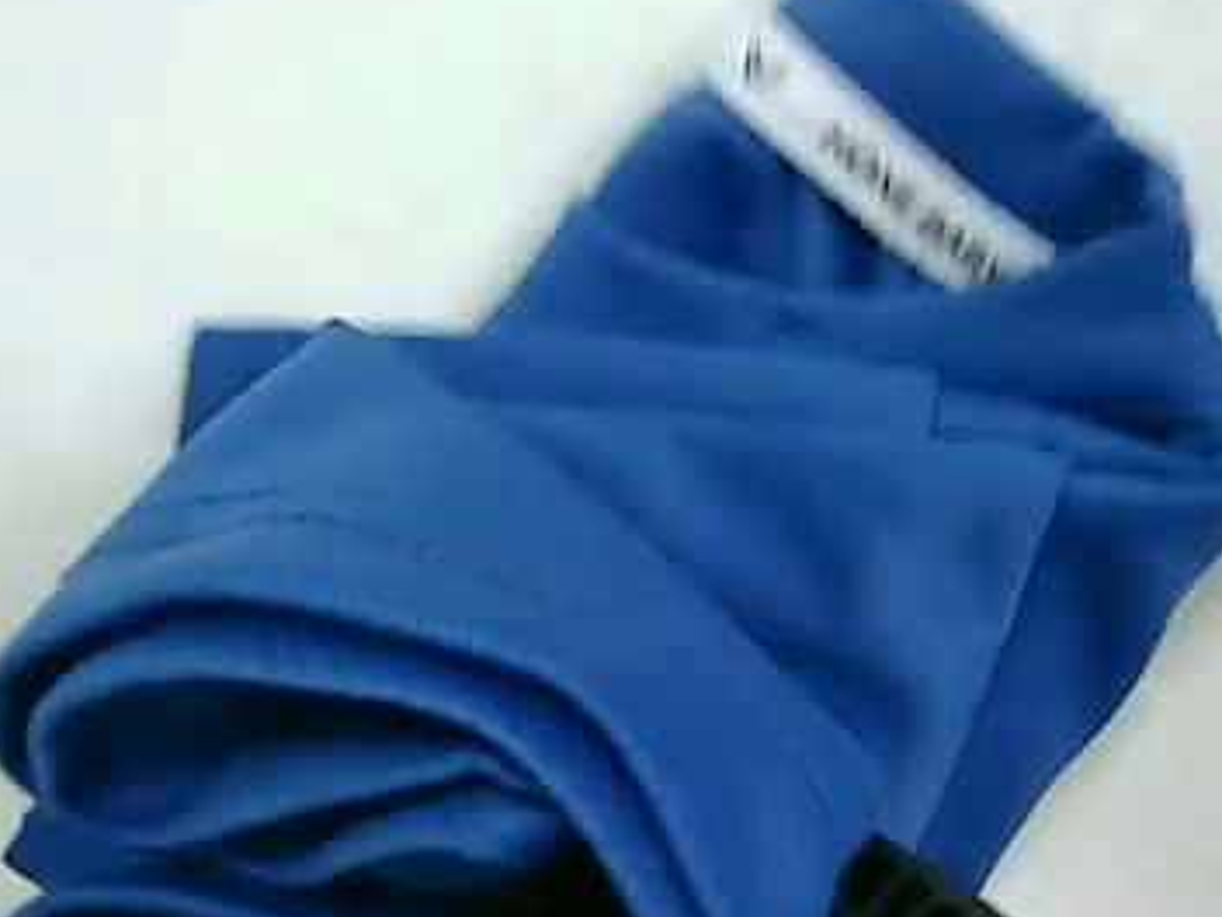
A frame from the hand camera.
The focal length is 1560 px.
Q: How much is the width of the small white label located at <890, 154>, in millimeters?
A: ~12 millimeters
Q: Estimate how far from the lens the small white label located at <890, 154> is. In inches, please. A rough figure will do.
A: ~8 inches
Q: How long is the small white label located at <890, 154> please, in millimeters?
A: ~43 millimeters
